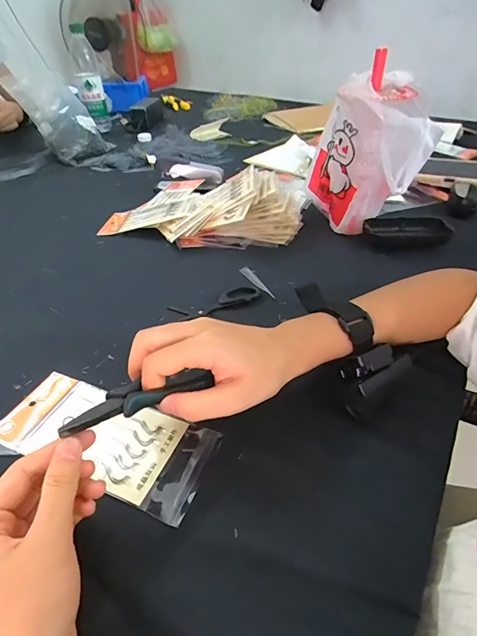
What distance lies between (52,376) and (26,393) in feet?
0.081

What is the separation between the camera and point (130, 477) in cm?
26.6

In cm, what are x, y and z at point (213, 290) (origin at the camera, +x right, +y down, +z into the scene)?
(-3.0, -3.2, 43.4)

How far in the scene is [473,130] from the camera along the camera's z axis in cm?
97.3

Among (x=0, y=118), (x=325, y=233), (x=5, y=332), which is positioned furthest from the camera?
(x=0, y=118)

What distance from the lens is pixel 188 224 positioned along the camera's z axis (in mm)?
511

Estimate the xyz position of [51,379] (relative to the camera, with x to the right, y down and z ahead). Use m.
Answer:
(-0.171, 0.056, 0.338)

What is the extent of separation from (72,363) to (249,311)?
0.613 feet

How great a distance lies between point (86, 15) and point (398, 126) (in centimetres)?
185.8

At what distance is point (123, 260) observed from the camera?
0.484 metres

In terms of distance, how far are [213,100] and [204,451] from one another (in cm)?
120.2

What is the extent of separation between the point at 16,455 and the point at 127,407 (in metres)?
0.116

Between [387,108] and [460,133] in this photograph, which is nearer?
[387,108]

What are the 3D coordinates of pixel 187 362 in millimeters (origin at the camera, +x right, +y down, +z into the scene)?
(-35, 30, 251)

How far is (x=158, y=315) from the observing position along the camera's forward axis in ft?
1.334

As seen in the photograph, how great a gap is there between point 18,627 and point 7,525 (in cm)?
5.3

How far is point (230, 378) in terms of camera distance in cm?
25.5

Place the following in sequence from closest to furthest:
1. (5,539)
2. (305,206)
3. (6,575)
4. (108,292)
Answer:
(6,575) < (5,539) < (108,292) < (305,206)

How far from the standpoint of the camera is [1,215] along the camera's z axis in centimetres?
61.6

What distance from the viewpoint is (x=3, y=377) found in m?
0.341

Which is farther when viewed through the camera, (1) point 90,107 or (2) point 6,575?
(1) point 90,107

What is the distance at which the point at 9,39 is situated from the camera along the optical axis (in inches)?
62.85

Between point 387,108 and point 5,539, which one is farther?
point 387,108
